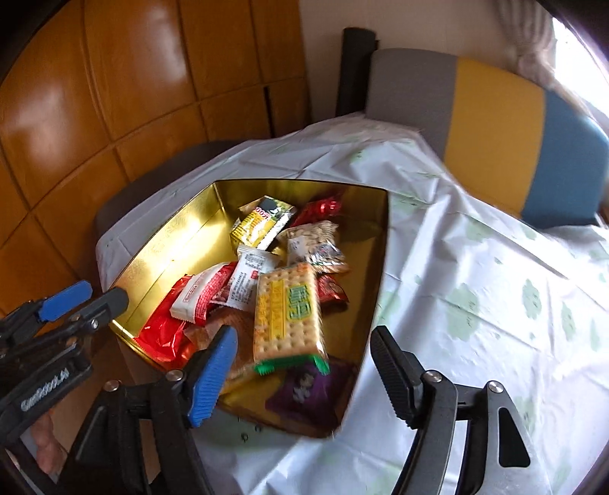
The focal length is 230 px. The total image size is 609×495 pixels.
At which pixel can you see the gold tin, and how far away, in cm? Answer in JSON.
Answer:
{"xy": [160, 251], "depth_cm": 26.6}

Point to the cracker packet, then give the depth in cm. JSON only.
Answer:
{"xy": [288, 313], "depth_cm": 15.5}

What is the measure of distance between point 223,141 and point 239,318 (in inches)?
29.66

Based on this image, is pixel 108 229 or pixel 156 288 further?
pixel 108 229

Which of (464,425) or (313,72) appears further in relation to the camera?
(313,72)

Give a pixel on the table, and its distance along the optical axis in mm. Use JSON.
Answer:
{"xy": [475, 289], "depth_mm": 199}

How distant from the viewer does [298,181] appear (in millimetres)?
290

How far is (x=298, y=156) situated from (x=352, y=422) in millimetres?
468

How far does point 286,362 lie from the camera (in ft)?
0.451

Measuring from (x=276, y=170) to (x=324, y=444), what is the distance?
0.437m

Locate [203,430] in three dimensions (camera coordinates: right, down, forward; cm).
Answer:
(-7.9, 13.1, 13.9)

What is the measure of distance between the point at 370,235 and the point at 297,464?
0.797 ft

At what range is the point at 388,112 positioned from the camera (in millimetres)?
758

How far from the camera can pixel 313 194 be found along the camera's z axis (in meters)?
0.295

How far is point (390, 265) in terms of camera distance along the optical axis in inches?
9.11

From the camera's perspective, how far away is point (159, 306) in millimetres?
210

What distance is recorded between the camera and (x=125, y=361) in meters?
0.187

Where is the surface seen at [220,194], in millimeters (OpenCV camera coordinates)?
(-130, -112, 342)

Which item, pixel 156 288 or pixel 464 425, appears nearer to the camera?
pixel 464 425

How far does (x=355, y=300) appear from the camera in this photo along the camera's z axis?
0.686 feet
